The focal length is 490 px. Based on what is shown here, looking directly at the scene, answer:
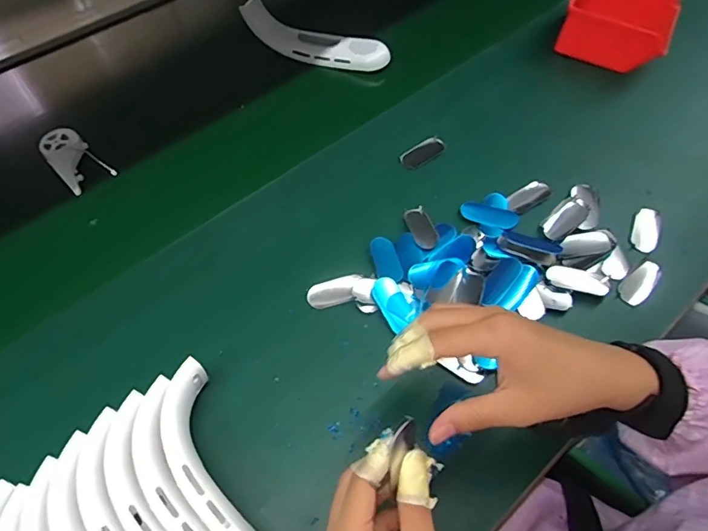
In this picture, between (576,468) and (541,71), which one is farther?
(541,71)

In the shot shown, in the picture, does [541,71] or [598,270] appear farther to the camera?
[541,71]

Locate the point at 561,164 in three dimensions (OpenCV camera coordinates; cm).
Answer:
(23.5, -11.4, 55.0)

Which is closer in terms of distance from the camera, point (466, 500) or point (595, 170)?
point (466, 500)

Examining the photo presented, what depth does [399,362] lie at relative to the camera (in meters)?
0.300

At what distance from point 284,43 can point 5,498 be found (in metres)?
0.578

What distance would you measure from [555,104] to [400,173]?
0.706ft

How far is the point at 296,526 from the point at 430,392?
0.150 metres

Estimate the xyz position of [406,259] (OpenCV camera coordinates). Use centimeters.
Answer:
(5.2, -0.6, 47.9)

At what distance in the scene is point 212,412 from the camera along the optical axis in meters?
0.405

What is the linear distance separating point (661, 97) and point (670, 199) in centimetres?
16.8

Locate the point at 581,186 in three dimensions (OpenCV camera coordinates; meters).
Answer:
(0.246, -0.085, 0.525)

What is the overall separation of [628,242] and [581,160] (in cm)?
11.2

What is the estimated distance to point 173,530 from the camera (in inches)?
12.85

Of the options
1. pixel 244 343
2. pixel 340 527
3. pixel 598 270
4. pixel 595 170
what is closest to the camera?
pixel 340 527

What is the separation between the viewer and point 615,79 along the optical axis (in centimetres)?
62.6

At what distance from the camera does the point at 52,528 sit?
0.330 m

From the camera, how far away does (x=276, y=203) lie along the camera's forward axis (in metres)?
0.506

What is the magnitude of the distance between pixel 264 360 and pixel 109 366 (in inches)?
4.91

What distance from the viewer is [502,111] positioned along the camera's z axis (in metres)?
0.575

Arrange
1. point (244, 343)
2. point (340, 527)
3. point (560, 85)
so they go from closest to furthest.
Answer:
point (340, 527)
point (244, 343)
point (560, 85)

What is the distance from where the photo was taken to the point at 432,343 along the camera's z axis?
29.4 centimetres

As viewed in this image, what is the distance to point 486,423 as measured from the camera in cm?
29.3
